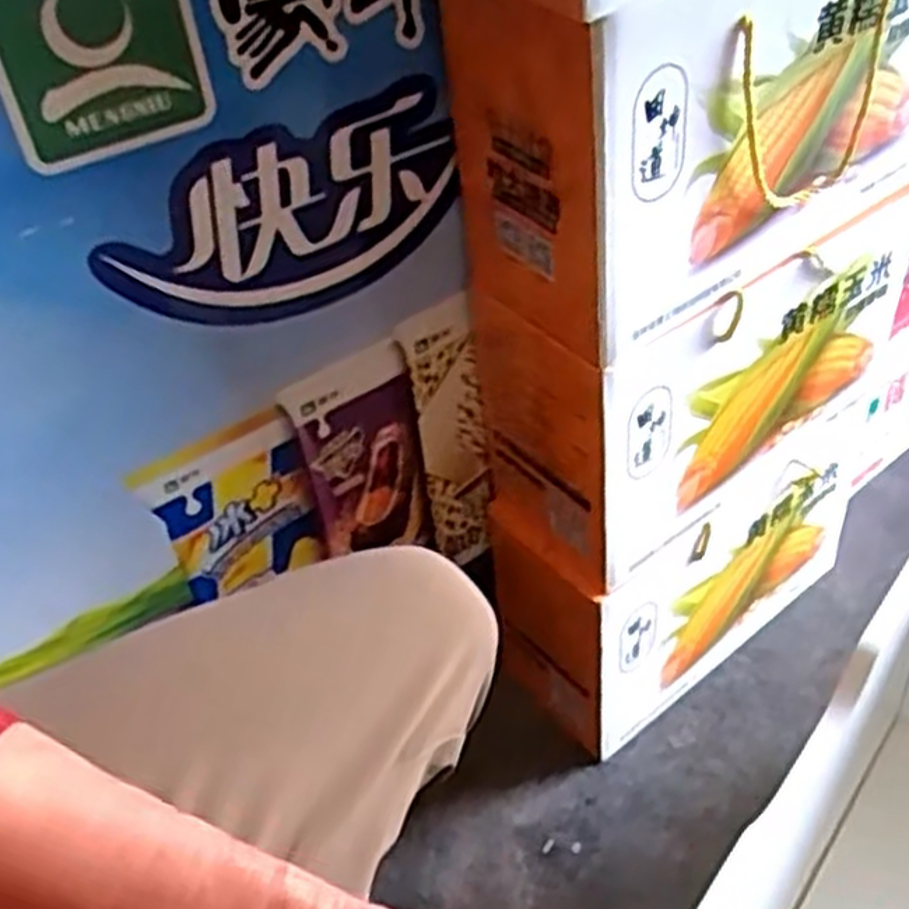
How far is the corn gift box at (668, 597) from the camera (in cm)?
92.3
